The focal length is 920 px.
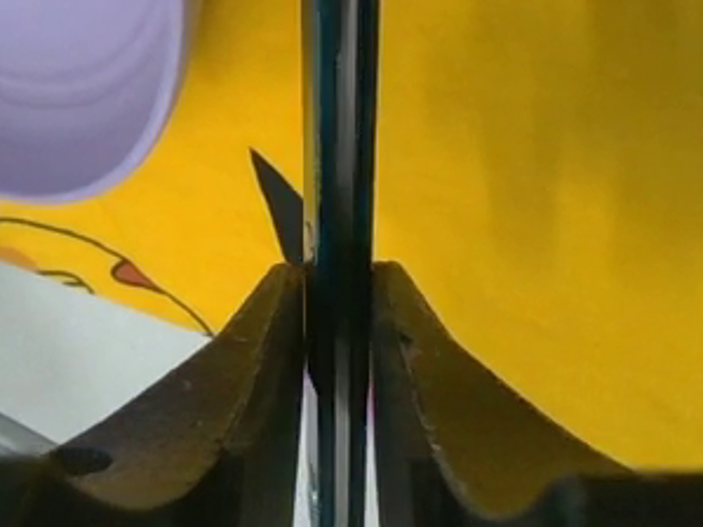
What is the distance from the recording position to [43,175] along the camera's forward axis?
0.212 meters

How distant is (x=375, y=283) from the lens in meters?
0.133

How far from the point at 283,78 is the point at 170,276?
0.103m

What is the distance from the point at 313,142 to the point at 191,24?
40 mm

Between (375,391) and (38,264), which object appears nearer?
(375,391)

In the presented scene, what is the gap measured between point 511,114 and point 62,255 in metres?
0.187

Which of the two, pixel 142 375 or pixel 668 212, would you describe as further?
pixel 142 375

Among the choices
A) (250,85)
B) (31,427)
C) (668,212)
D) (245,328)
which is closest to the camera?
(245,328)

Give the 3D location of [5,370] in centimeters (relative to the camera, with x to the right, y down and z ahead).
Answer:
(-15.4, 4.7, 41.9)

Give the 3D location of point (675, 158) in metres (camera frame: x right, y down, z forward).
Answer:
(0.052, -0.017, 0.147)

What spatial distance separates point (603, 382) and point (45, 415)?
12.16 inches

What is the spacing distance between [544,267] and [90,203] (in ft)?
0.458

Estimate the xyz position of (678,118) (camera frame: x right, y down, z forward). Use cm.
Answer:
(5.1, -2.2, 14.1)

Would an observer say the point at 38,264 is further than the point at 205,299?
Yes

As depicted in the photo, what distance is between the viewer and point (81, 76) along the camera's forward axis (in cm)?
20.5

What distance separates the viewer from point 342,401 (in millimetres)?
137

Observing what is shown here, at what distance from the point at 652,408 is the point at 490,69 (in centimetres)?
8.6

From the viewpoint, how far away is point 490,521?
0.145 ft

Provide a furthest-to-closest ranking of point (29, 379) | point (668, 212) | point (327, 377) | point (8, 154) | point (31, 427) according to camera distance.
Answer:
point (31, 427)
point (29, 379)
point (8, 154)
point (668, 212)
point (327, 377)

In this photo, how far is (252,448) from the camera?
8.0 centimetres

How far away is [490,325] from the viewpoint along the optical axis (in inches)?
8.09

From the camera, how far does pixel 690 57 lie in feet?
0.434

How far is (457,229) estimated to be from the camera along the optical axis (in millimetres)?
188
